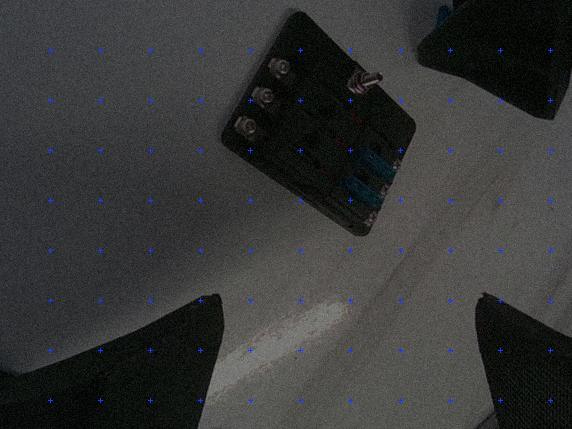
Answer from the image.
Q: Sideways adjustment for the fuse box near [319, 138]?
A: left by 0.6 cm
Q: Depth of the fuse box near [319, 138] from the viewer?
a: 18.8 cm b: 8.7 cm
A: a
